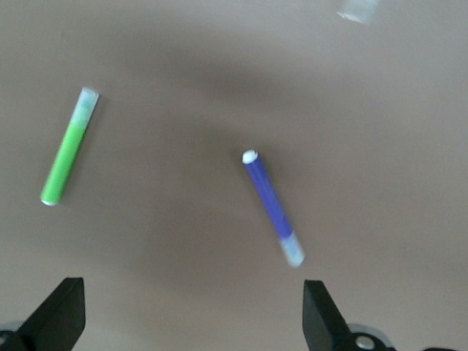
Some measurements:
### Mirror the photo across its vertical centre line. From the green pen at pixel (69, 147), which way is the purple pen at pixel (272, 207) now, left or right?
Left.

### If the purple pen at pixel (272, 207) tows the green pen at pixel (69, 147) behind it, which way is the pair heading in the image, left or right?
Right.

